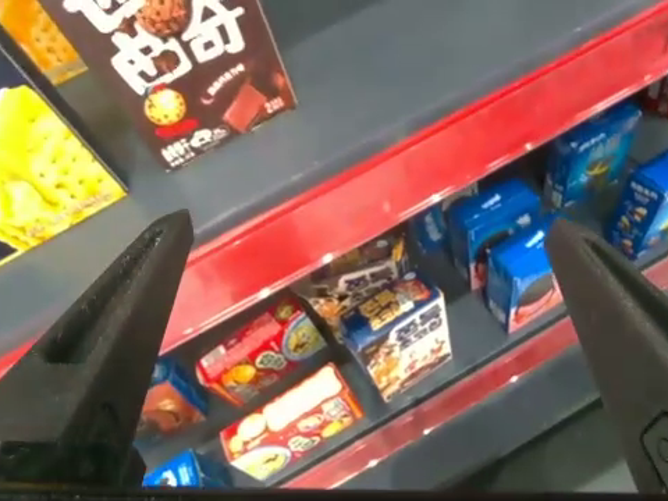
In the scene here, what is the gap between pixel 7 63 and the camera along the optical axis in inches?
7.86

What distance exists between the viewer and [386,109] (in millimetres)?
257

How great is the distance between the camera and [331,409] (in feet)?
1.709

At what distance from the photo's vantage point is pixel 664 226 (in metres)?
0.561

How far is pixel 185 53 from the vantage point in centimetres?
22.8

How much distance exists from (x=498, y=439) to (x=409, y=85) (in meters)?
0.496

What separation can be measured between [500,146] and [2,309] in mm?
291

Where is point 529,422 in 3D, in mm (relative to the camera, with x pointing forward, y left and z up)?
(587, -255, -224)

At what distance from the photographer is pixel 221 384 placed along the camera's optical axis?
578mm

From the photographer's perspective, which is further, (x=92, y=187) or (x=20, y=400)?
(x=92, y=187)

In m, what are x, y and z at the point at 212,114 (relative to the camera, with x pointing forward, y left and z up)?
(0.255, 0.068, 0.076)

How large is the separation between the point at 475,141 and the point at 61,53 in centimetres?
32.5

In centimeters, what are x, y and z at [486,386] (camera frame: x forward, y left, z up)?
(58.8, -19.9, -17.7)

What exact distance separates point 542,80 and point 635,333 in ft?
0.676

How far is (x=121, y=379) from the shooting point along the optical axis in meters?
0.084

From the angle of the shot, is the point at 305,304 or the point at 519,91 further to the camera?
the point at 305,304

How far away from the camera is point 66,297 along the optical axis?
0.234 m

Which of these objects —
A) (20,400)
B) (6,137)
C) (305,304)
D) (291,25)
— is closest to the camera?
(20,400)

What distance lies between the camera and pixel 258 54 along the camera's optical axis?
0.245 meters

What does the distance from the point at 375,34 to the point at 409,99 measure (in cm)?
7.8

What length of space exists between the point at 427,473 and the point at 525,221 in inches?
13.38

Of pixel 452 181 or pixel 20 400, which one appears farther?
pixel 452 181

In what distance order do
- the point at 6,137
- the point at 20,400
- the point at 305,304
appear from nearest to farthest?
the point at 20,400 < the point at 6,137 < the point at 305,304
